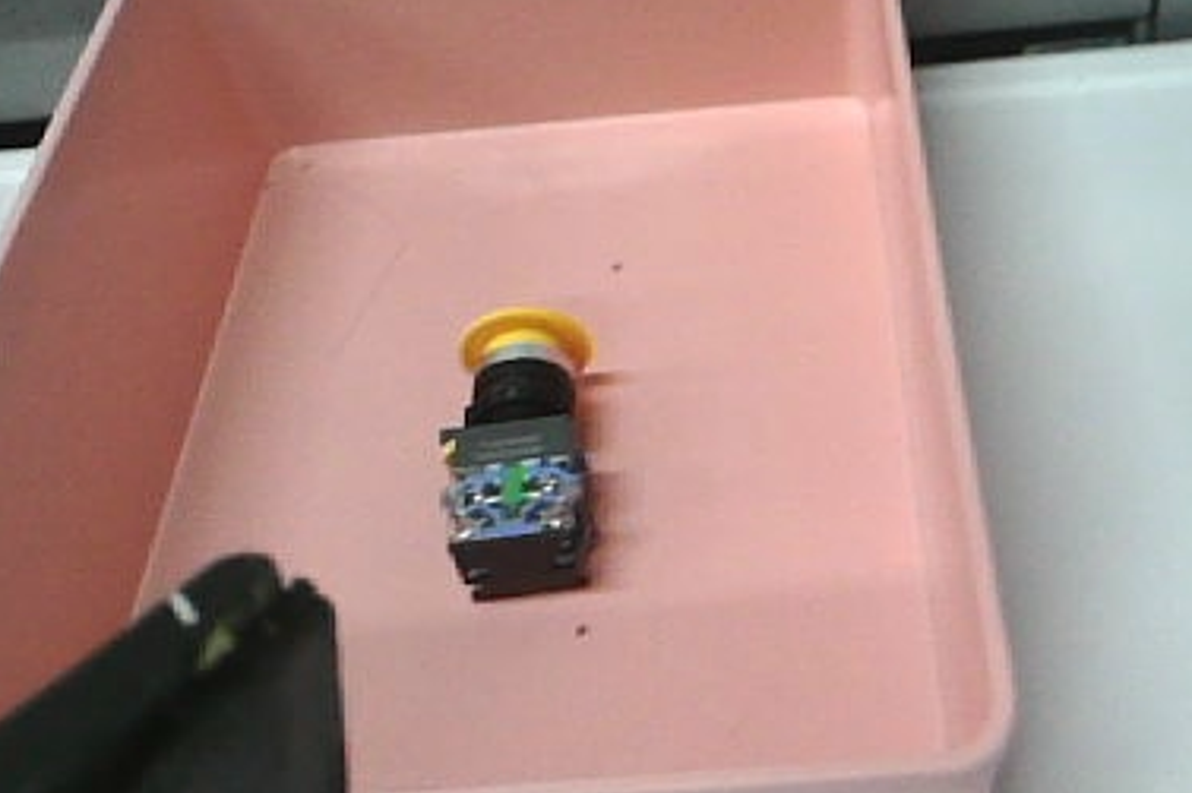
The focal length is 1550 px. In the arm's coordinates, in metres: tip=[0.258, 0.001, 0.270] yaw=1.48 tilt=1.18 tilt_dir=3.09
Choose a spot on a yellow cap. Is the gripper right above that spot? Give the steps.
Yellow cap: at (516, 326)
Where the gripper would land: below the image
Error right in the image ~ -0.110 m
Error up in the image ~ 0.251 m
Image right, in the arm's axes = (cos(yaw), sin(yaw)) = (cos(1.48), sin(1.48)) = (0.091, 0.996)
Image up, in the arm's axes = (-sin(yaw), cos(yaw)) = (-0.996, 0.091)
Move = error right * image right + error up * image up = -0.110 * (0.091, 0.996) + 0.251 * (-0.996, 0.091) = (-0.260, -0.087) m
Goal = tip + move = (0.258, 0.001) + (-0.260, -0.087) = (-0.002, -0.086) m
Length of the move = sqrt((-0.260)**2 + (-0.087)**2) = 0.274 m
Lined up (within 0.02 m)? 0.274 >= 0.02, so no
